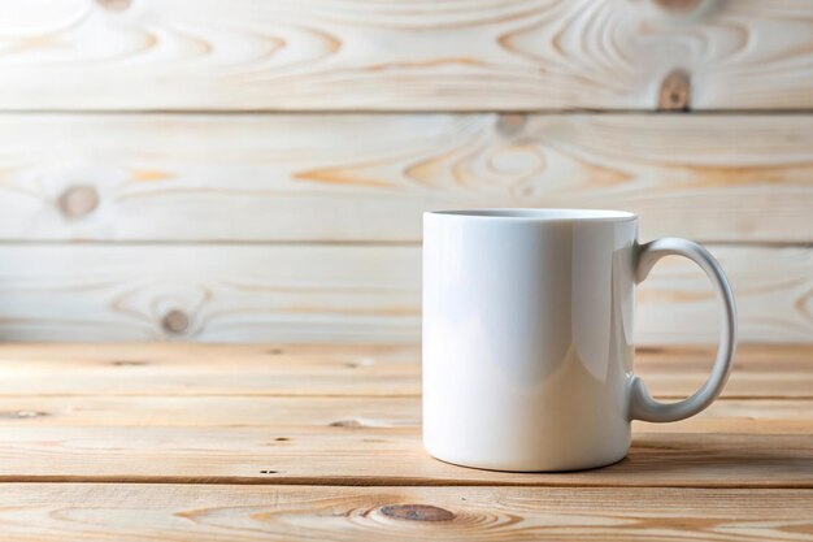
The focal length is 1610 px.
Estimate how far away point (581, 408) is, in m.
0.598
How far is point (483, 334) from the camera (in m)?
0.596
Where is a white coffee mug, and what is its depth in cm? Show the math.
Location: (543, 337)
Edges: (424, 394), (709, 256)
Apparent size = √((709 − 424)² + (394 − 256)²) = 317 px
Real size ≈ 11.8 cm
Depth = focal length × real size / apparent size = 1610 × 11.8 / 317 = 59.9 cm
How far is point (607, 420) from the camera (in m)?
0.604
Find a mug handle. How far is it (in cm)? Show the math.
Location: (726, 334)
Edges: (682, 419), (692, 242)
Apparent size = √((692 − 682)² + (419 − 242)²) = 177 px
Real size ≈ 6.7 cm
Depth = focal length × real size / apparent size = 1610 × 6.7 / 177 = 60.9 cm
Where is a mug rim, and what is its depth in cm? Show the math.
Location: (538, 215)
Edges: (424, 215), (637, 215)
Apparent size = 637 − 424 = 213 px
Real size ≈ 8.5 cm
Depth = focal length × real size / apparent size = 1610 × 8.5 / 213 = 64.2 cm
